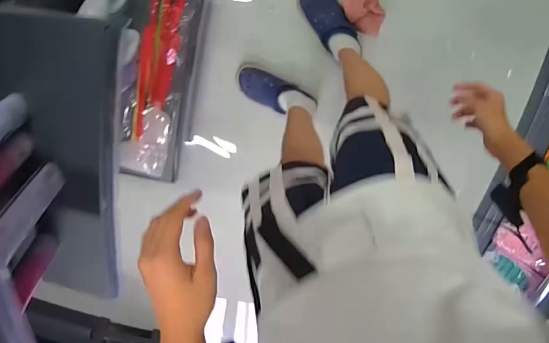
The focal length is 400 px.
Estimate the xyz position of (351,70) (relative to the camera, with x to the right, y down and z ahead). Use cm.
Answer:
(21.1, -27.8, 106.5)

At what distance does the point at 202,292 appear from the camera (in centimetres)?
39.2

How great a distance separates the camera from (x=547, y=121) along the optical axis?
1.269 m

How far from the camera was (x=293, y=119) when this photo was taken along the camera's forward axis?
1.223 meters

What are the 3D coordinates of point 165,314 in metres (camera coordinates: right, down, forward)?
(-0.116, 0.152, 0.393)

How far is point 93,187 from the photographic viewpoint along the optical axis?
0.710 meters

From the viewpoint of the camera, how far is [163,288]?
1.257 feet

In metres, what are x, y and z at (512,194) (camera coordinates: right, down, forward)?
(0.347, 0.035, 0.510)

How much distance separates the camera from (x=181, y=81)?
3.904 feet

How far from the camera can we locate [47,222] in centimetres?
79.1

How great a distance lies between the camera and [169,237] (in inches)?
15.12

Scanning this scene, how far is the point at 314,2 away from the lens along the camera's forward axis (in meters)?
1.216
